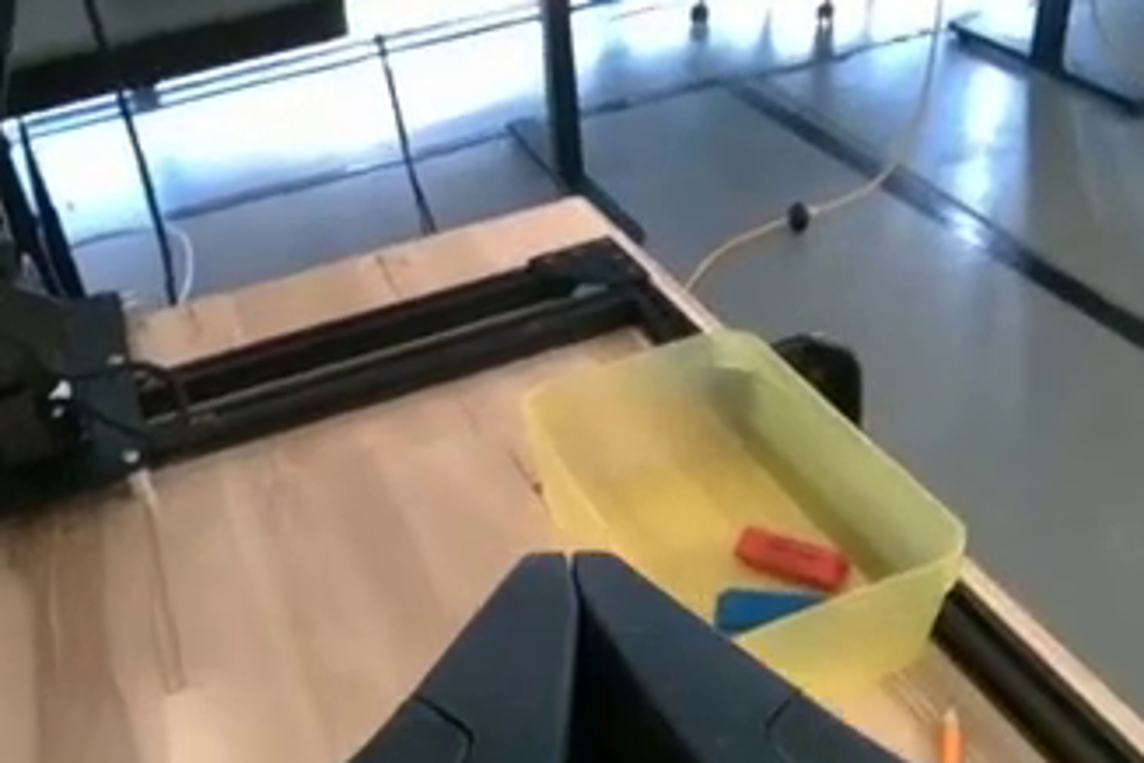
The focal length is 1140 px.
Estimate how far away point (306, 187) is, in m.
3.023
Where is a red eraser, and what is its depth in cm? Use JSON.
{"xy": [806, 561], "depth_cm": 52.4}
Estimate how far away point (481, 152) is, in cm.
306.9
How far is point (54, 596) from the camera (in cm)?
57.7
